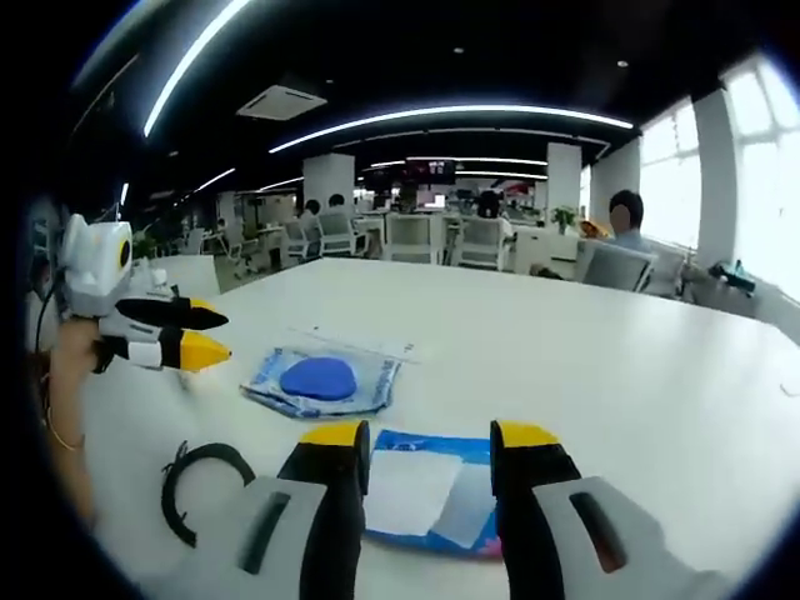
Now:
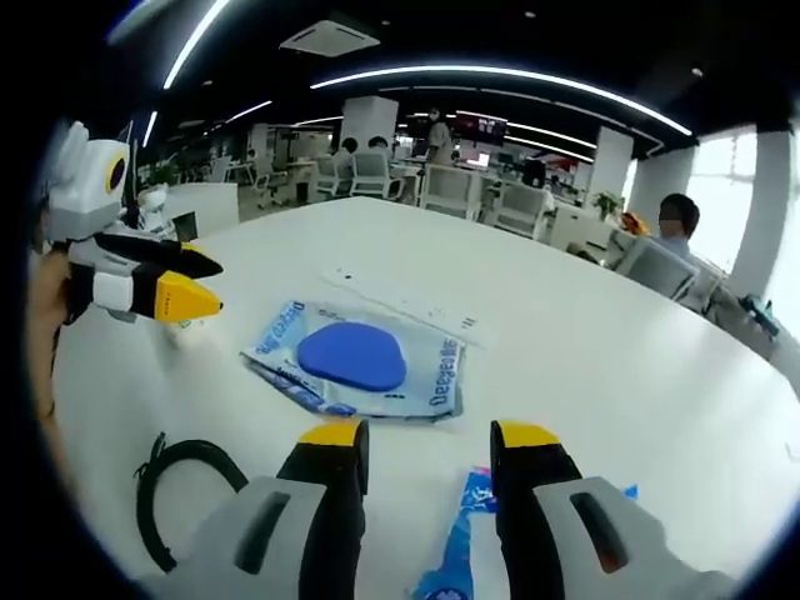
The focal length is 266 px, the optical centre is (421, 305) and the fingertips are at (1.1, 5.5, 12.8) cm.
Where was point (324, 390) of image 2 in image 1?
[299, 402]
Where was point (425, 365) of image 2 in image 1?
[369, 379]
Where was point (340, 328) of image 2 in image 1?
[309, 362]
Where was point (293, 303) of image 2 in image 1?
[274, 349]
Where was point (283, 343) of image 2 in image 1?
[269, 376]
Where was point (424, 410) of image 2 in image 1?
[368, 407]
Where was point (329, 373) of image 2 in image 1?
[302, 391]
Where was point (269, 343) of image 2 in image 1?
[260, 378]
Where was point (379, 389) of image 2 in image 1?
[337, 398]
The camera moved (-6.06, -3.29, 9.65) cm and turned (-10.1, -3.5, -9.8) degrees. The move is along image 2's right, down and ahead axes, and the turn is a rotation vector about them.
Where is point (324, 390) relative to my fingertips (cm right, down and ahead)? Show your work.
Same point in image 1: (299, 402)
Lens distortion: too large to triangulate
Estimated depth ≈ 21.5 cm
Right of the camera ≈ -8.6 cm
Down from the camera ≈ 7.5 cm
From the fingertips = (right, down, depth) - fingertips = (-8.6, 7.5, 21.5) - (1.1, 5.5, 12.8) = (-9.7, 2.0, 8.7) cm
Would the fingertips close on that exact spot? no
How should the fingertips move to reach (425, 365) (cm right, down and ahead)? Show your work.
Same point in image 1: (369, 379)
Lens distortion: too large to triangulate
Estimated depth ≈ 24.9 cm
Right of the camera = (x - centre x) * depth / focal length = (425 - 421) * 24.9 / 266 = 0.4 cm
Down from the camera = (y - centre y) * depth / focal length = (365 - 305) * 24.9 / 266 = 5.6 cm
From the fingertips = (right, down, depth) - fingertips = (0.4, 5.6, 24.9) - (1.1, 5.5, 12.8) = (-0.7, 0.1, 12.1) cm
Would the fingertips close on that exact spot? no
